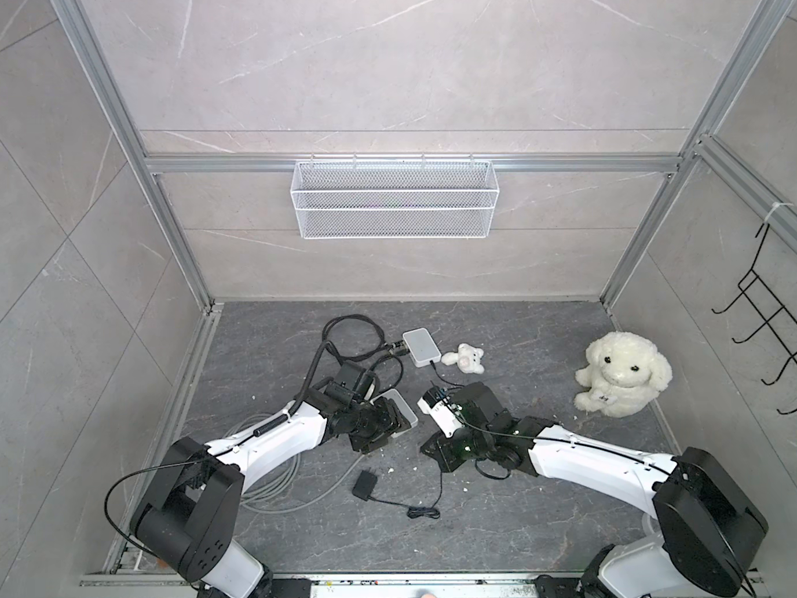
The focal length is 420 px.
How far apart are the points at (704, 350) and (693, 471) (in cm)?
55.9
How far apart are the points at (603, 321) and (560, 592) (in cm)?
73.5
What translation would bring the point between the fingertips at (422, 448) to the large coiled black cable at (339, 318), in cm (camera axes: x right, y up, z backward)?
-20.8, 27.6, -33.2
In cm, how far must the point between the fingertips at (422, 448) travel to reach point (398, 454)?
9.6
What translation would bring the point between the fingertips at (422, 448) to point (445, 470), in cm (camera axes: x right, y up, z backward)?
3.3, -1.2, 9.9
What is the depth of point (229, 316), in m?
1.204
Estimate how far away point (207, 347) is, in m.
1.142
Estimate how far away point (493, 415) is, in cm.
68.1
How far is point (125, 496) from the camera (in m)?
0.905
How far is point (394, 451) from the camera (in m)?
0.940
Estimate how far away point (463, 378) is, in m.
1.063
